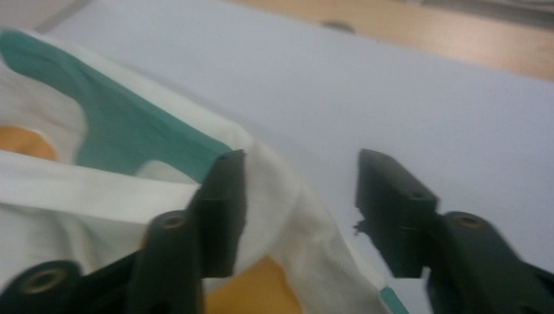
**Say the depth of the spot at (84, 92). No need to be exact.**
0.21 m.

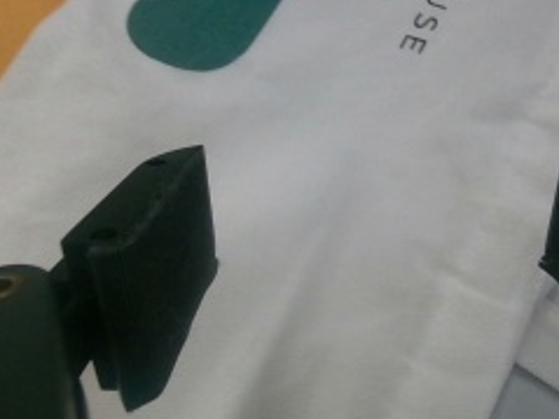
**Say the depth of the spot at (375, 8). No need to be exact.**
0.20 m.

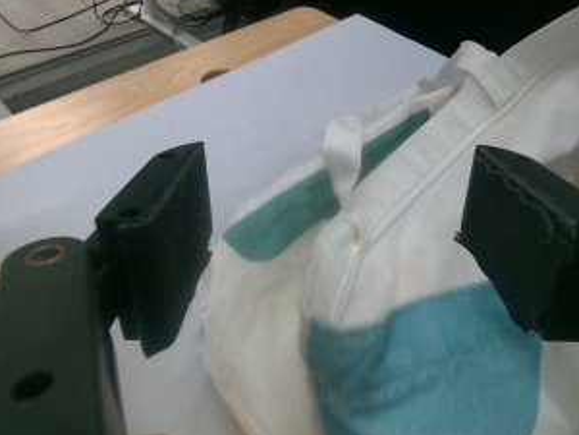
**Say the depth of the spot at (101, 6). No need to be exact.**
1.90 m.

